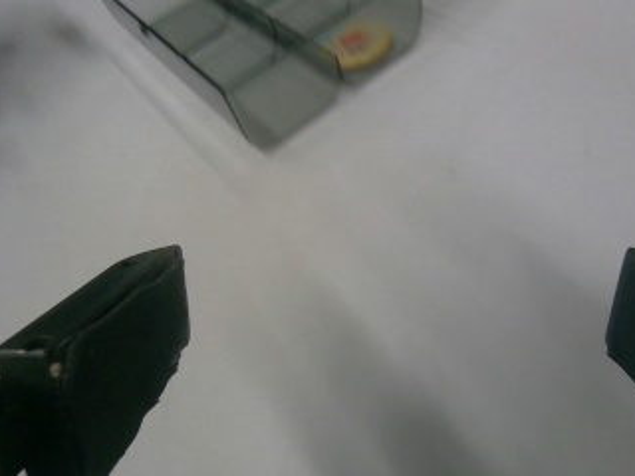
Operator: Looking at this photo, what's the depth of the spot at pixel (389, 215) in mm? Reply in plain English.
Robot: In this image, the depth of the spot at pixel (389, 215) is roughly 192 mm.
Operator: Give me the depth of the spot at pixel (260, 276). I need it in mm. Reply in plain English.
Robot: From where the picture was taken, the spot at pixel (260, 276) is about 191 mm away.
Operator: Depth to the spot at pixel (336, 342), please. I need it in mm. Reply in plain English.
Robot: The z-distance from the camera to the spot at pixel (336, 342) is 167 mm.
